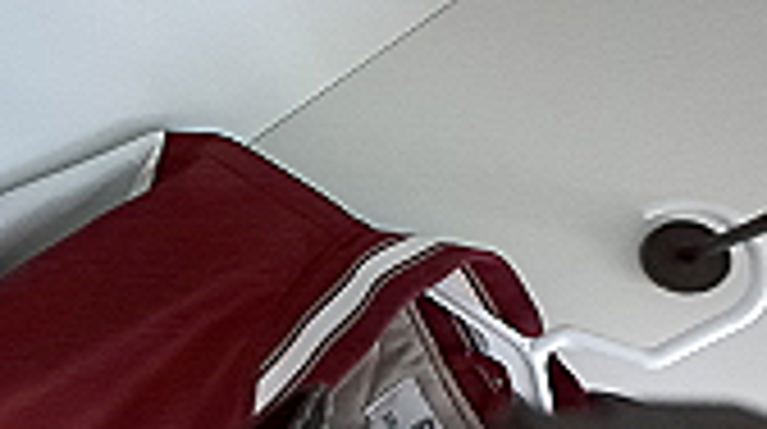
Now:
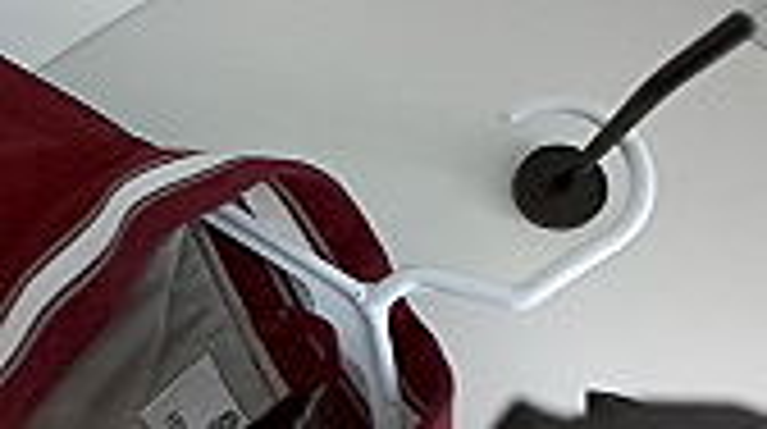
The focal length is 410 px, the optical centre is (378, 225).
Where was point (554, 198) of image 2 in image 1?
[679, 267]
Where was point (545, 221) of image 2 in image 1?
[670, 285]
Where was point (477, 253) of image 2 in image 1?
[606, 307]
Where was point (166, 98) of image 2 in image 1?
[351, 166]
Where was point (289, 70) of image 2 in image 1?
[448, 146]
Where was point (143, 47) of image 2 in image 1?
[334, 126]
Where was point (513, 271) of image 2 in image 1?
[638, 326]
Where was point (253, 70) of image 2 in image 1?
[418, 146]
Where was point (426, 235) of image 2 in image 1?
[562, 289]
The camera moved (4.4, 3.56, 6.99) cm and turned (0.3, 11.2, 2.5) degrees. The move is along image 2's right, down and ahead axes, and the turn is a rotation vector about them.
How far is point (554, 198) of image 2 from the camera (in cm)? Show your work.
Same point in image 1: (679, 267)
Lens distortion: small
With the camera's turn undone = (679, 267) rotated by (-0.3, -11.2, -2.5) degrees = (571, 254)
Shift in y = 254 - 198 = 56 px
Pixels from centre = 254 - 225 = 29 px
Depth = (focal length × move down - pixels from centre × move ahead) / shift = (410 × 3.56 - 29 × 6.99) / 56 = (1459.6 - 202.71) / 56 = 1256.89 / 56 = 22.4 cm
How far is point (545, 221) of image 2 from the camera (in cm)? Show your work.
Same point in image 1: (670, 285)
Lens distortion: small
With the camera's turn undone = (670, 285) rotated by (-0.3, -11.2, -2.5) degrees = (565, 271)
Shift in y = 271 - 221 = 50 px
Pixels from centre = 271 - 225 = 46 px
Depth = (focal length × move down - pixels from centre × move ahead) / shift = (410 × 3.56 - 46 × 6.99) / 50 = (1459.6 - 321.54) / 50 = 1138.06 / 50 = 22.8 cm
